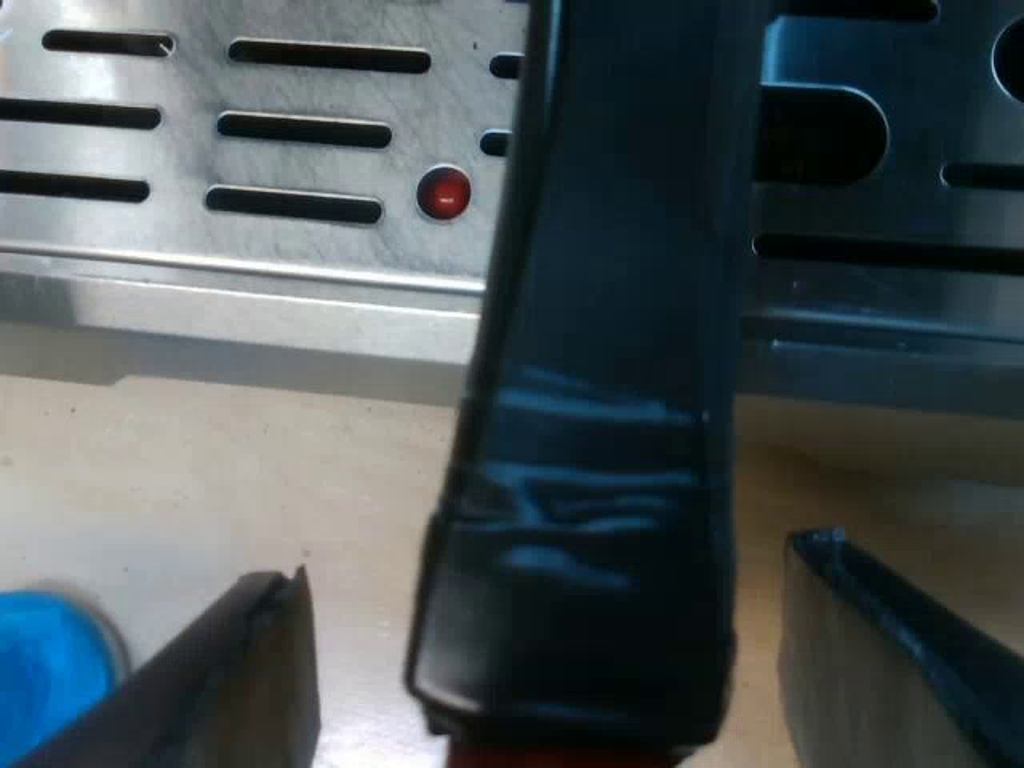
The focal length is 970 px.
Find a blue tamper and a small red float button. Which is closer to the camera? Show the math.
Blue tamper: pixel (45, 660), depth ~ 23.4 cm
Small red float button: pixel (442, 192), depth ~ 19.6 cm
Depths: 19.6 < 23.4
Closer to the camera: small red float button
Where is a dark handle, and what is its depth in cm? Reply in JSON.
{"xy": [600, 400], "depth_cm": 7.9}
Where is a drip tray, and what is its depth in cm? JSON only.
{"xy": [320, 144], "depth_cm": 20.0}
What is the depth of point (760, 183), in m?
0.19
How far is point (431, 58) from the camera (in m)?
0.20
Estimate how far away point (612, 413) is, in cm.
7.9
